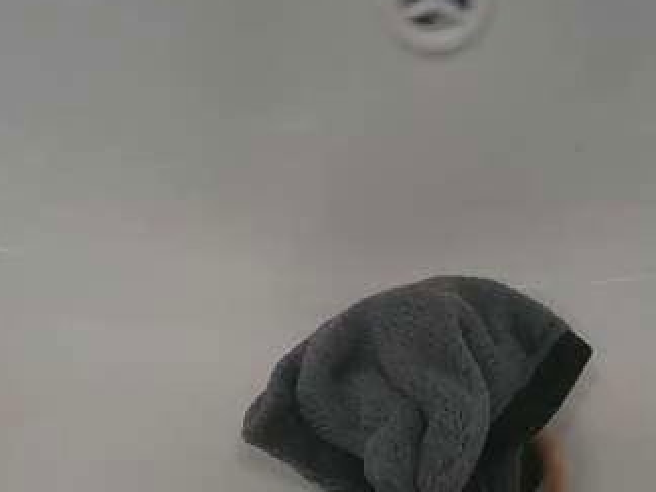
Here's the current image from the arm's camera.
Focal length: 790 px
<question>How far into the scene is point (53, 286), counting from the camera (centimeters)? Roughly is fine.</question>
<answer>I'd estimate 27 centimeters.</answer>
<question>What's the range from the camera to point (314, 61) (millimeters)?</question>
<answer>Somewhere near 233 millimeters.</answer>
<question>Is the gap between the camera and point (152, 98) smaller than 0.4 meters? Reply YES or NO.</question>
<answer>YES</answer>
